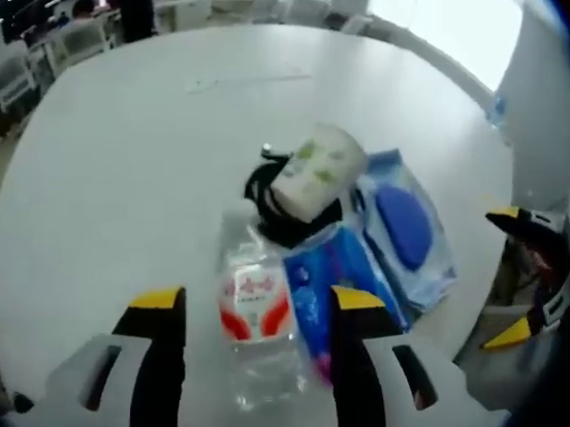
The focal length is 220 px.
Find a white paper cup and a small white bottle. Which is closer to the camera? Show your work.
White paper cup: at (331, 160), depth ≈ 18.1 cm
Small white bottle: at (256, 305), depth ≈ 12.6 cm
Compare the depths: 12.6 < 18.1
Closer: small white bottle
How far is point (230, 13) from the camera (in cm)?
206.0
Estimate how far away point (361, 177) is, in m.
0.251
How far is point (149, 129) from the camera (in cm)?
29.4
